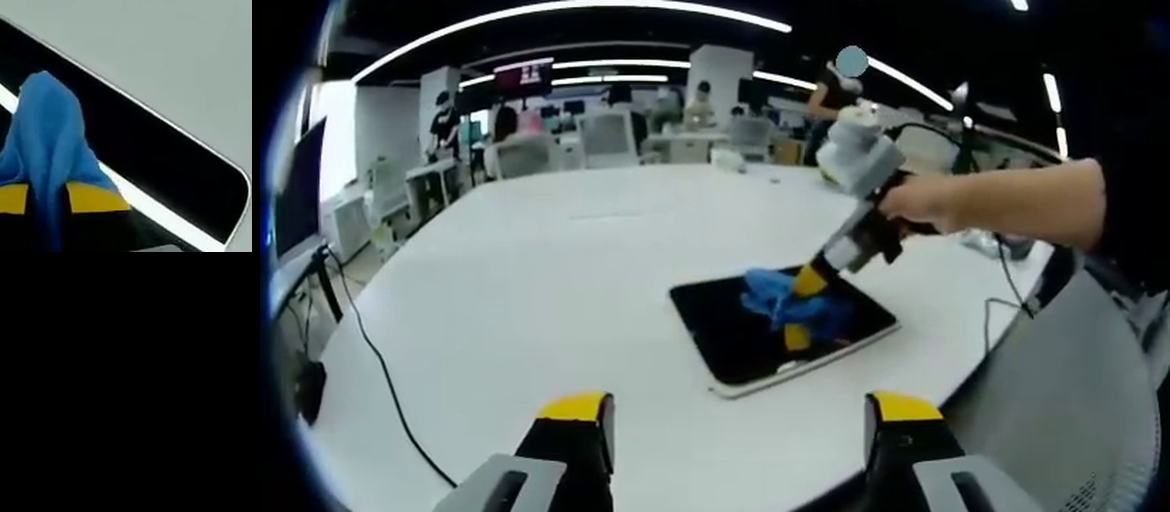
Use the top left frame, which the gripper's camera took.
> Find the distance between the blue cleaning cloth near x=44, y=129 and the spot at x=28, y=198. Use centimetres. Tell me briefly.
About 3.2 cm.
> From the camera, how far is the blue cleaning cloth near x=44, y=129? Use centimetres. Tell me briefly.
Maybe 11.1 cm.
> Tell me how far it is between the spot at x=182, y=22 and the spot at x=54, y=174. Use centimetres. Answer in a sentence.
I'd say 13.9 cm.
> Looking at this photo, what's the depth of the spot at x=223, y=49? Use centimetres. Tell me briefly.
17.8 cm.
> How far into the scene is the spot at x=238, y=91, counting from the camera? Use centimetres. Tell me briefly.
16.8 cm.
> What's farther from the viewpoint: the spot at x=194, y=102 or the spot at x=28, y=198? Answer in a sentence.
The spot at x=194, y=102 is more distant.
